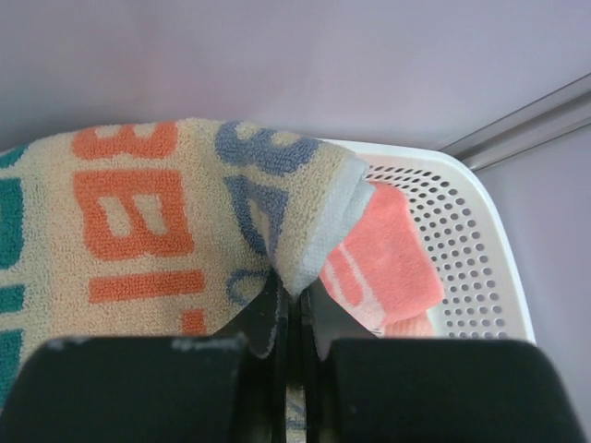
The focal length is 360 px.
Between the surface at (539, 211) and the surface at (572, 344), the distance is 11.2cm.
The vector from the surface at (154, 287) to the surface at (411, 177) has a length of 24.7cm.
Relative to the camera, the surface at (504, 201) sits at a depth of 33.1cm.
Straight-line distance, the surface at (90, 305) to the surface at (27, 406): 12.0cm.
Relative to the camera, the surface at (27, 406) sits at a depth of 3.0cm.
